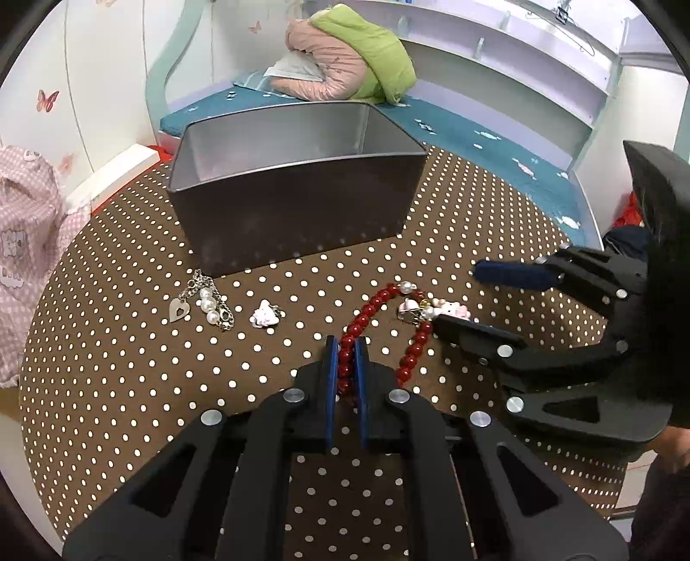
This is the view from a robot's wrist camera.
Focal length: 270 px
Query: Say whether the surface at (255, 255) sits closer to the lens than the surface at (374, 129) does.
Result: yes
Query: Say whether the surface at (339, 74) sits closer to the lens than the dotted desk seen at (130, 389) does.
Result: no
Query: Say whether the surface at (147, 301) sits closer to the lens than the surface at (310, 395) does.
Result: no
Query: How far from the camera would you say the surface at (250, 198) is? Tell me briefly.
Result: Close to 11.8 cm.
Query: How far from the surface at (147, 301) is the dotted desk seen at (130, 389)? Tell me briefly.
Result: About 5.8 cm.
